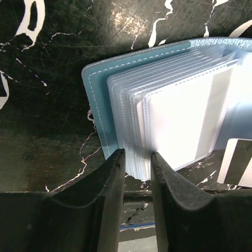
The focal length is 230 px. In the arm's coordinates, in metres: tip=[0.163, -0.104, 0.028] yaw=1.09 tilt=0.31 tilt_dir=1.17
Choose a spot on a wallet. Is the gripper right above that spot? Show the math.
Wallet: pixel (173, 100)
Going straight down, the gripper lands at: (136, 155)
Error right in the picture ≈ 0.019 m
Error up in the picture ≈ 0.047 m
Picture right, in the arm's axes = (cos(yaw), sin(yaw)) = (cos(1.09), sin(1.09)) = (0.462, 0.887)
Picture up, in the arm's axes = (-sin(yaw), cos(yaw)) = (-0.887, 0.462)
Move = error right × picture right + error up × picture up = 0.019 × (0.462, 0.887) + 0.047 × (-0.887, 0.462) = (-0.033, 0.039) m
Goal = tip + move = (0.163, -0.104) + (-0.033, 0.039) = (0.130, -0.065) m
Length of the move = √((-0.033)² + 0.039²) = 0.051 m
Lined up (within 0.02 m)? 0.051 ≥ 0.02, so no
